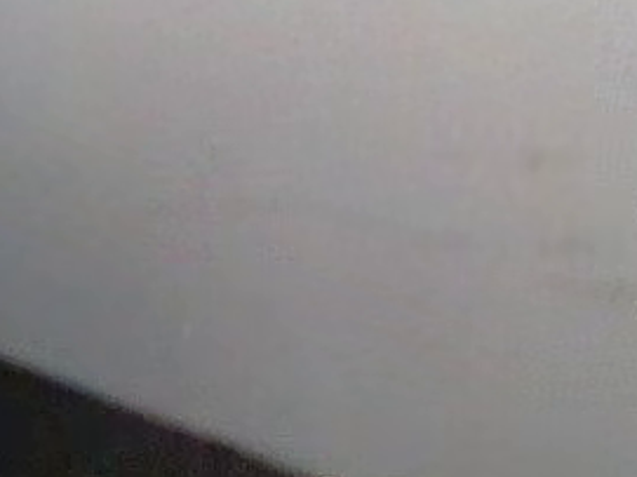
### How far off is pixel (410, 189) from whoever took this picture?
approximately 49.3cm

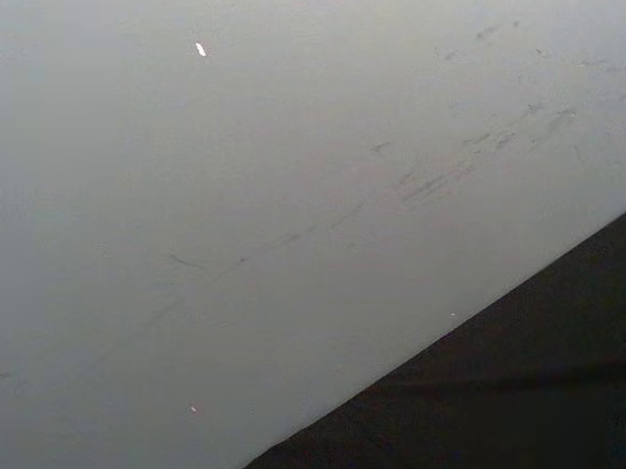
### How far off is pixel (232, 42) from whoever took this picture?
approximately 37.4cm

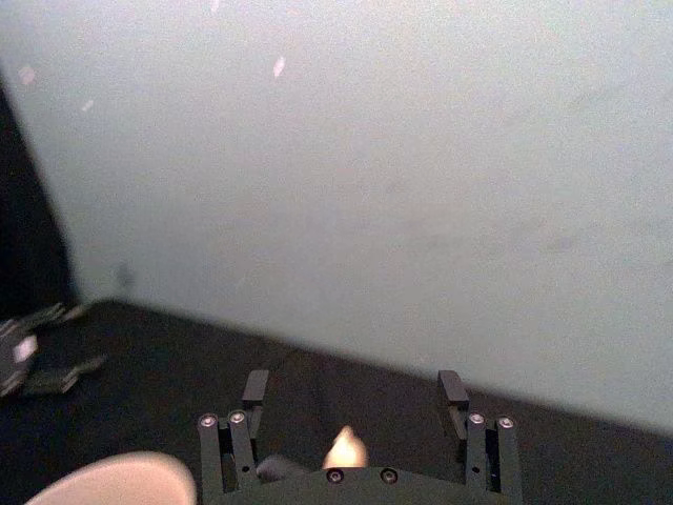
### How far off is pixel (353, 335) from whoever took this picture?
approximately 53.3cm

